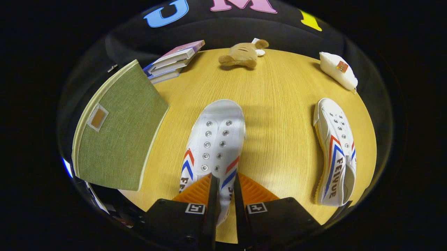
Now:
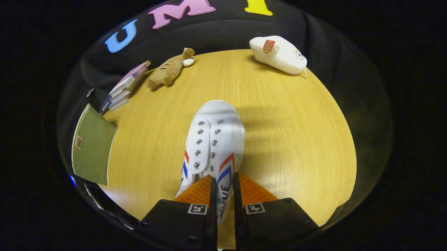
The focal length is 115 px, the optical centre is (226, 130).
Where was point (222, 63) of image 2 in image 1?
[295, 64]
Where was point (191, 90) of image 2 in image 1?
[284, 81]
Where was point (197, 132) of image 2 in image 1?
[335, 121]
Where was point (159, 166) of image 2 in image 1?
[281, 154]
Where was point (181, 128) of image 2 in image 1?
[297, 115]
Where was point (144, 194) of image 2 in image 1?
hidden
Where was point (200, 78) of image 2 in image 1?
[285, 72]
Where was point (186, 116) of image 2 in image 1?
[296, 105]
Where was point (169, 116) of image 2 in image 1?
[275, 101]
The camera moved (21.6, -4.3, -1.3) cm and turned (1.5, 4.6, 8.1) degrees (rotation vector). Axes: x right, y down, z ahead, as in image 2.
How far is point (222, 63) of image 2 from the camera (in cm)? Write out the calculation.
Same point in image 1: (295, 64)
Lens distortion: too large to triangulate
Estimated depth: about 35.7 cm
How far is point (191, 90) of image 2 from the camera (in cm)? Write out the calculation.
Same point in image 1: (284, 81)
Lens distortion: too large to triangulate
Estimated depth: about 29.2 cm
